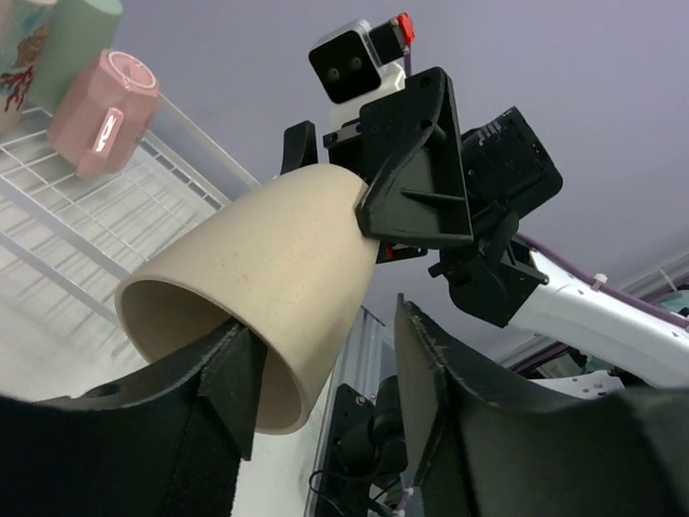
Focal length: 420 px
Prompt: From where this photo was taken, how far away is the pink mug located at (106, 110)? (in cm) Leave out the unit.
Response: 41

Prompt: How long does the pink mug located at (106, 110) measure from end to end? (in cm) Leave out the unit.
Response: 13

